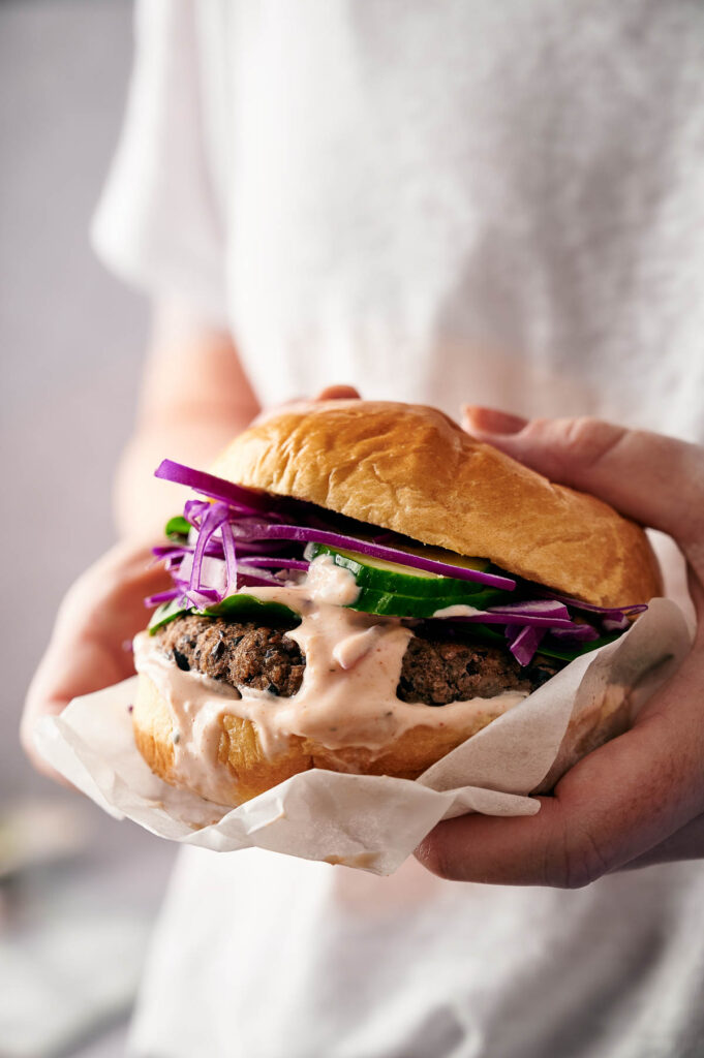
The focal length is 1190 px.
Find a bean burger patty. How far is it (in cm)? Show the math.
Position in the image: (288, 662)
Edges: (158, 647), (548, 678)
Apparent span = sqrt((548 - 158)^2 + (678 - 647)^2) = 391 px
Real span: about 9.4 cm
Distance = focal length * real span / apparent span = 1190 * 9.4 / 391 = 28.6 cm
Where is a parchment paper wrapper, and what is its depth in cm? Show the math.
Position in the image: (369, 800)
Edges: (94, 800), (671, 673)
Apparent span = sqrt((671 - 94)^2 + (800 - 673)^2) = 591 px
Real span: about 13.7 cm
Distance = focal length * real span / apparent span = 1190 * 13.7 / 591 = 27.6 cm
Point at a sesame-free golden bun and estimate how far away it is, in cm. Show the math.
Position in the image: (425, 510)
Edges: (132, 713), (569, 489)
Apparent span = sqrt((569 - 132)^2 + (713 - 489)^2) = 491 px
Real span: about 11.7 cm
Distance = focal length * real span / apparent span = 1190 * 11.7 / 491 = 28.4 cm
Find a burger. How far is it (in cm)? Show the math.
Position in the image: (369, 599)
Edges: (136, 662), (636, 527)
Apparent span = sqrt((636 - 136)^2 + (662 - 527)^2) = 518 px
Real span: about 12.4 cm
Distance = focal length * real span / apparent span = 1190 * 12.4 / 518 = 28.5 cm
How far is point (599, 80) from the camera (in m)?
0.36
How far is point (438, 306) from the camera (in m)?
0.40
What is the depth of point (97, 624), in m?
0.39
